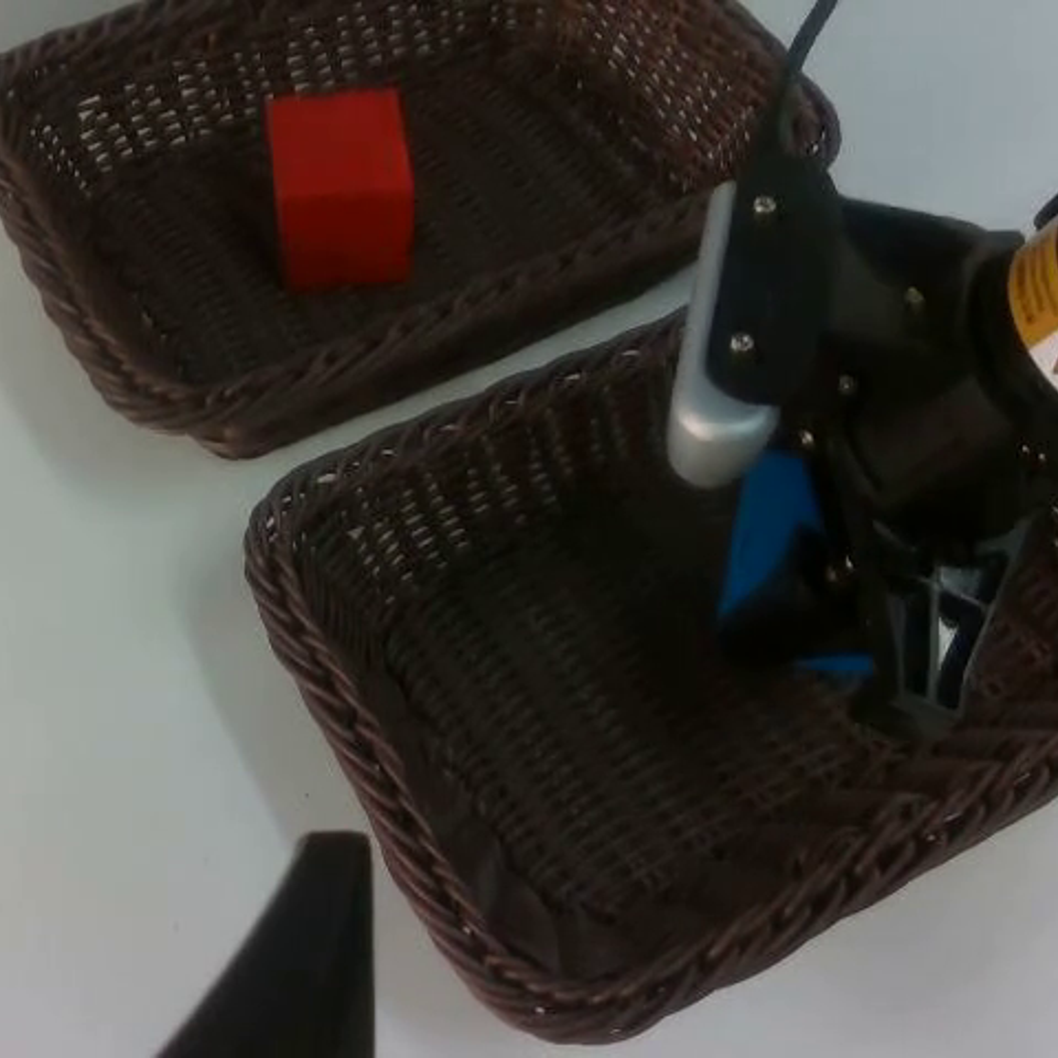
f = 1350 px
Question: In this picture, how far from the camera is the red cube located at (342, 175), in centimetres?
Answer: roughly 48.4 centimetres

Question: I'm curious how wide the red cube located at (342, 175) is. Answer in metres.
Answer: roughly 0.049 metres

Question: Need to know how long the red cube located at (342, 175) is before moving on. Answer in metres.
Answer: roughly 0.068 metres

